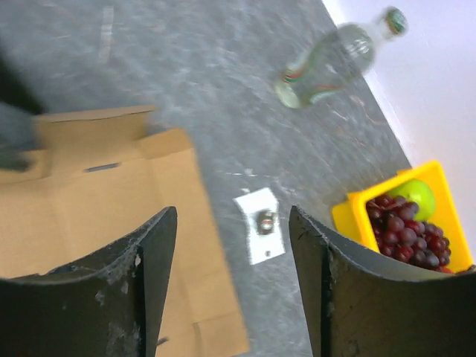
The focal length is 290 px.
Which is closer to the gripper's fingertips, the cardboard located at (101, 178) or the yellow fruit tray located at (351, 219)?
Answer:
The cardboard.
